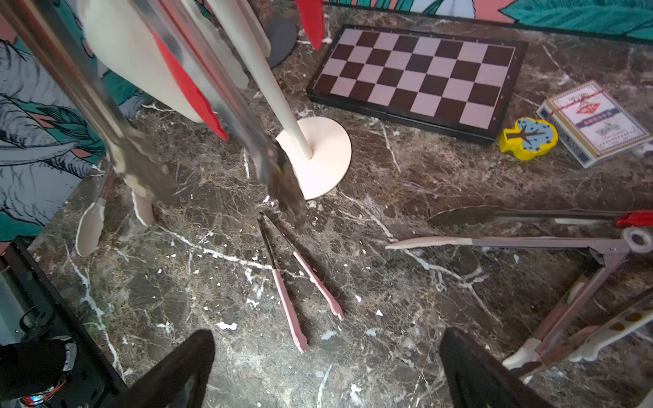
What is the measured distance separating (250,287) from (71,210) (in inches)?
17.48

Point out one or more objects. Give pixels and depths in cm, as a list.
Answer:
- card box (594, 123): 26.6 cm
- yellow block (527, 139): 28.2 cm

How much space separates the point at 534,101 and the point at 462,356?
0.38 metres

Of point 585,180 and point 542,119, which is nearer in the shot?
point 585,180

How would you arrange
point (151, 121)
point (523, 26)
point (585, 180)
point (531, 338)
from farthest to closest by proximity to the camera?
point (151, 121), point (523, 26), point (585, 180), point (531, 338)

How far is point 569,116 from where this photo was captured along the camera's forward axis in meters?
0.28

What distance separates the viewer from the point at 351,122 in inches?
14.59

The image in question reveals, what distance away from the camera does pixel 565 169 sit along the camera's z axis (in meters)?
0.28

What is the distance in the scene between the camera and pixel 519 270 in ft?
0.83

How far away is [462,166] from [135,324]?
0.52 m

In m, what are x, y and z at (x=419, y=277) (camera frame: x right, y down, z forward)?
(0.115, 0.076, 0.274)

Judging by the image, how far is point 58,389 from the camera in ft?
1.06

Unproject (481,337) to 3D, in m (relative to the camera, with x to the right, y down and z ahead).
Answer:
(0.168, 0.126, 0.242)

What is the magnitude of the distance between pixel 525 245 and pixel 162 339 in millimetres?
473

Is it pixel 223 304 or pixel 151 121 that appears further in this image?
pixel 151 121

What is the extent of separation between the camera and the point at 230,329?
308mm

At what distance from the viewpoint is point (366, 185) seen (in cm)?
32.8

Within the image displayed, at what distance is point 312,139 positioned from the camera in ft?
1.22
